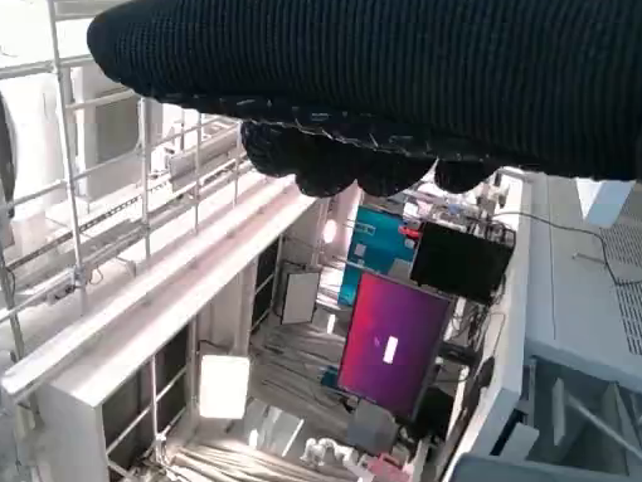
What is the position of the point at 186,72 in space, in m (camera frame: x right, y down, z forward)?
(-0.020, -0.025, 0.074)

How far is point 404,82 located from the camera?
0.207 ft

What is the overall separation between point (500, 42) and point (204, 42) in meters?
0.039

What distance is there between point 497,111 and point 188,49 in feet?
0.143

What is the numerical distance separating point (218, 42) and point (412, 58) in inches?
1.07

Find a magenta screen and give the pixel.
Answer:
(393, 345)

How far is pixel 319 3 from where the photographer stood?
63 mm

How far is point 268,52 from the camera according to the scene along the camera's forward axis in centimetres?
6.8

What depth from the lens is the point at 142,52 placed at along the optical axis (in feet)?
0.247

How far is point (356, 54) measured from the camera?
6.3 centimetres

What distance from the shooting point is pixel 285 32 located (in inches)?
2.60

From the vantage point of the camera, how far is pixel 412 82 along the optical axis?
0.206 ft

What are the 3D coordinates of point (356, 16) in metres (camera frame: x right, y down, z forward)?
(0.004, -0.027, 0.062)

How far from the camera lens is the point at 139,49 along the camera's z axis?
0.075 m
